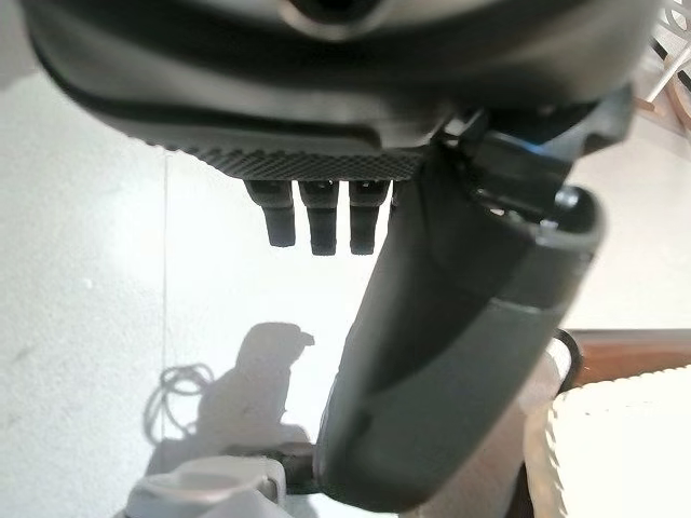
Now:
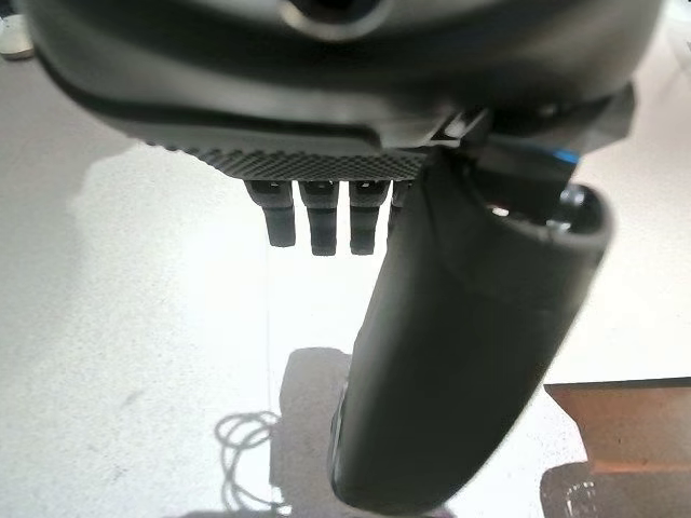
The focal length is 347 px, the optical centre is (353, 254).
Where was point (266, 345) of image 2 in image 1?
[160, 306]
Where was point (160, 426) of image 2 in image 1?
[53, 379]
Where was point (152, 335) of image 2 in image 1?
[42, 295]
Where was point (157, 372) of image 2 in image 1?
[48, 331]
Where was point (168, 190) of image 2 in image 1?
[57, 147]
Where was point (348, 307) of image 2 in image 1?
[241, 272]
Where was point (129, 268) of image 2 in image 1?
[13, 228]
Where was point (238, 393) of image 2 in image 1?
[131, 348]
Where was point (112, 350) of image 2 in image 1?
out of view
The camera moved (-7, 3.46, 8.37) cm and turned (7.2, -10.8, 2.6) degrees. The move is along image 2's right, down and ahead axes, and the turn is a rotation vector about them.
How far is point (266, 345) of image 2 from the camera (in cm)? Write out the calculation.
Same point in image 1: (160, 306)
Lens distortion: small
Corrected for the turn = (160, 306) rotated by (-7.2, 10.8, -2.6) degrees = (238, 353)
Shift in x = 238 − 266 = -28 px
Pixels from centre = 238 − 353 = -115 px
Depth = (focal length × move right − pixels from centre × move ahead) / shift = (347 × (-7) − (-115) × 8.37) / (-28) = (-2429 − (-962.55)) / (-28) = -1466.45 / (-28) = 52.4 cm
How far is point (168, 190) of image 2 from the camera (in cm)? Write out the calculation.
Same point in image 1: (57, 147)
Lens distortion: small
Corrected for the turn = (57, 147) rotated by (-7.2, 10.8, -2.6) degrees = (158, 213)
Shift in y = 213 − 190 = 23 px
Pixels from centre = 213 − 254 = -41 px
Depth = (focal length × move down − pixels from centre × move ahead) / shift = (347 × 3.46 − (-41) × 8.37) / 23 = (1200.62 − (-343.17)) / 23 = 1543.79 / 23 = 67.1 cm
